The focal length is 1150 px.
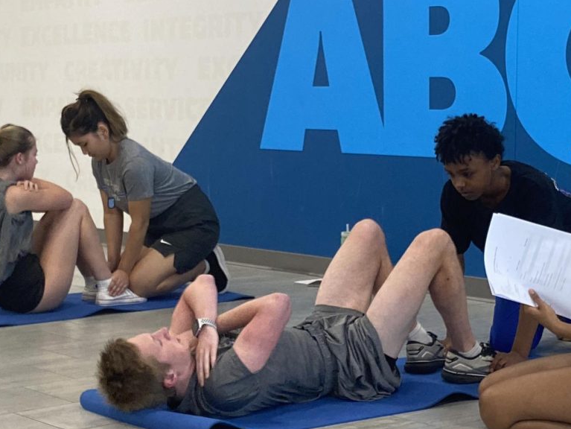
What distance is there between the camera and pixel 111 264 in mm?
5475

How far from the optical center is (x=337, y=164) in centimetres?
618

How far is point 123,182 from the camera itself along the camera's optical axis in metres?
5.16

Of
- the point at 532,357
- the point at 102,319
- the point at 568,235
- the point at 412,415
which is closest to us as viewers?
the point at 568,235

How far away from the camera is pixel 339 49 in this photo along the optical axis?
613cm

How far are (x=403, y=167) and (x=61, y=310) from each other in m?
1.88

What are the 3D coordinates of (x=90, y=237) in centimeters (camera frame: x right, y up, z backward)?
(-88, -11, -518)

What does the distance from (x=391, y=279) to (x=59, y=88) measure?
4857 millimetres

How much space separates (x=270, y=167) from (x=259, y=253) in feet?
1.70

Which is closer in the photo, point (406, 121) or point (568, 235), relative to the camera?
point (568, 235)

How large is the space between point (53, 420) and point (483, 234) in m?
1.63

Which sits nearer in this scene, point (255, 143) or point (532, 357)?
point (532, 357)

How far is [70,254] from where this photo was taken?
5.08 metres

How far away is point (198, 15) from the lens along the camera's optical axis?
272 inches

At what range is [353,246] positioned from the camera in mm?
3697

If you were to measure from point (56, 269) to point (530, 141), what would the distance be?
224cm

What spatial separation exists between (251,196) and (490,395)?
12.0 ft

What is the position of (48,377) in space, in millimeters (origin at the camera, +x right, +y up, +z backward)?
(-818, -560, -3948)

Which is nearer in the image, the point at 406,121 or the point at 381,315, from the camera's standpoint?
the point at 381,315

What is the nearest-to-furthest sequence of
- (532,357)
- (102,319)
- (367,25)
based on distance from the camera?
(532,357) < (102,319) < (367,25)

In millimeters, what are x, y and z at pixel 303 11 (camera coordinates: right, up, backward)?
(98, 1115, -6290)

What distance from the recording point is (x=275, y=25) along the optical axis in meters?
6.44

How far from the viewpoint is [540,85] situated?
5287 millimetres
